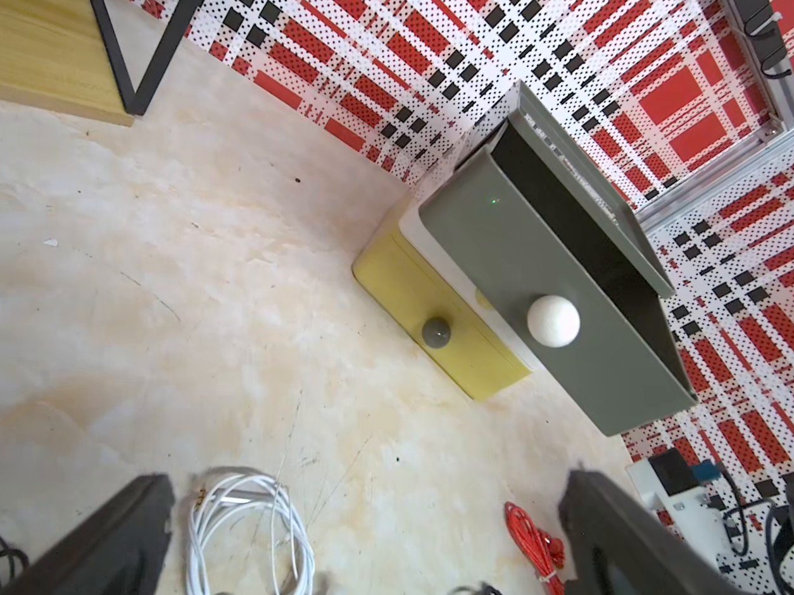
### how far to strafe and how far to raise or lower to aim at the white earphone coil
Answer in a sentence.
The in-plane displacement between the gripper axis and the white earphone coil amounts to 6.5 cm left and 16.1 cm down.

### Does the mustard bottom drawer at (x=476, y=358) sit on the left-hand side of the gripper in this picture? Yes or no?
No.

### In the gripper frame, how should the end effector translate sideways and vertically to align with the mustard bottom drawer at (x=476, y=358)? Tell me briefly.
Move 11.2 cm right and 19.9 cm down.

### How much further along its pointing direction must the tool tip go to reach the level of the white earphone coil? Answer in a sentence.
The axial distance from the jaws to the white earphone coil is 8.5 cm.

